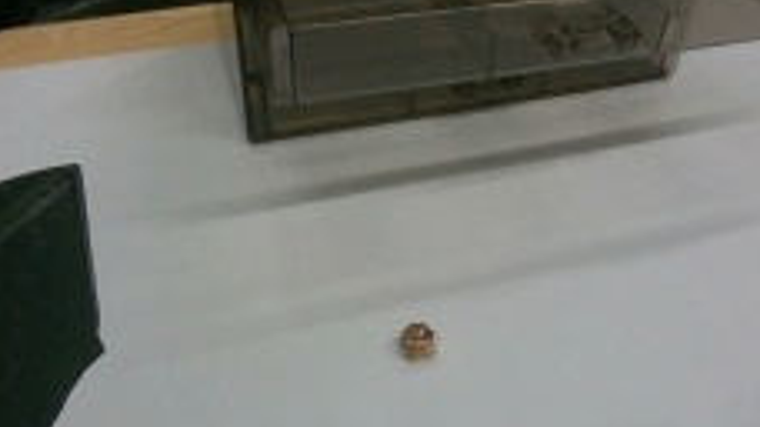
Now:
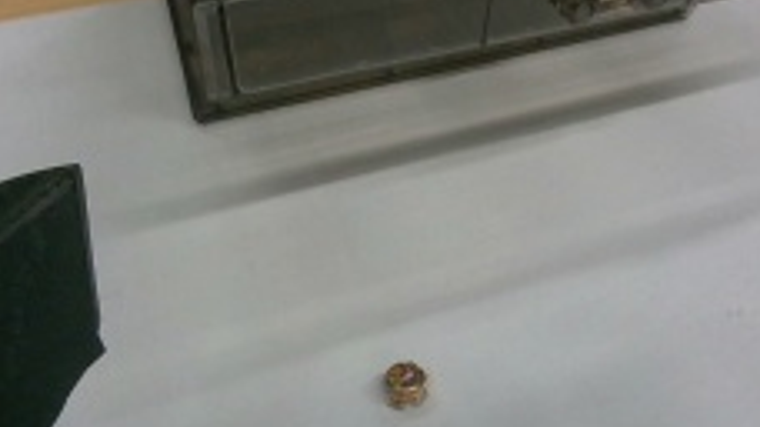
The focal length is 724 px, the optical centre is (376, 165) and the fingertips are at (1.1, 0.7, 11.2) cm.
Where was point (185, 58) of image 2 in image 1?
[245, 89]
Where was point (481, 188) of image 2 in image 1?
[487, 203]
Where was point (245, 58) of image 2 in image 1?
[303, 80]
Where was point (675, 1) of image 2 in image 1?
[642, 49]
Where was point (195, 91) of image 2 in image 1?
[251, 115]
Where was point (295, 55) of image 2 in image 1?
[342, 74]
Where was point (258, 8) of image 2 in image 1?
[316, 38]
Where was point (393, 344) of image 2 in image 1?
[407, 314]
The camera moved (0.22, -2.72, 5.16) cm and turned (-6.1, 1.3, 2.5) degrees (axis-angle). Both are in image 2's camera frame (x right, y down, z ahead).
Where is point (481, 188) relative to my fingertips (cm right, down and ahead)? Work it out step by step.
Match in image 1: (487, 203)
Lens distortion: small
With the camera's turn undone = (487, 203) rotated by (6.1, -1.3, -2.5) degrees = (470, 121)
Disparity in y = 121 − 188 = -67 px
Pixels from centre = 121 − 165 = -44 px
Depth = (focal length × move down − pixels from centre × move ahead) / disparity = (724 × (-2.72) − (-44) × 5.16) / (-67) = (-1969.28 − (-227.04)) / (-67) = -1742.24 / (-67) = 26.0 cm
Right of the camera = (x − centre x) × depth / focal length = (481 − 376) × 26.0 / 724 = 3.8 cm
Down from the camera = (y − centre y) × depth / focal length = (188 − 165) × 26.0 / 724 = 0.8 cm
From the fingertips = (right, down, depth) − fingertips = (3.8, 0.8, 26.0) − (1.1, 0.7, 11.2) = (2.7, 0.1, 14.8) cm
Between the fingers? no
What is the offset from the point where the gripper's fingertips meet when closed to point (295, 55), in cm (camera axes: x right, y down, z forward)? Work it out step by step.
Match in image 1: (342, 74)
Lens distortion: small
With the camera's turn undone = (342, 74) rotated by (6.1, -1.3, -2.5) degrees = (319, -4)
Disparity in y = -4 − 55 = -59 px
Pixels from centre = -4 − 165 = -169 px
Depth = (focal length × move down − pixels from centre × move ahead) / disparity = (724 × (-2.72) − (-169) × 5.16) / (-59) = (-1969.28 − (-872.04)) / (-59) = -1097.24 / (-59) = 18.6 cm
Right of the camera = (x − centre x) × depth / focal length = (295 − 376) × 18.6 / 724 = -2.1 cm
Down from the camera = (y − centre y) × depth / focal length = (55 − 165) × 18.6 / 724 = -2.8 cm
From the fingertips = (right, down, depth) − fingertips = (-2.1, -2.8, 18.6) − (1.1, 0.7, 11.2) = (-3.2, -3.5, 7.4) cm
Between the fingers? no
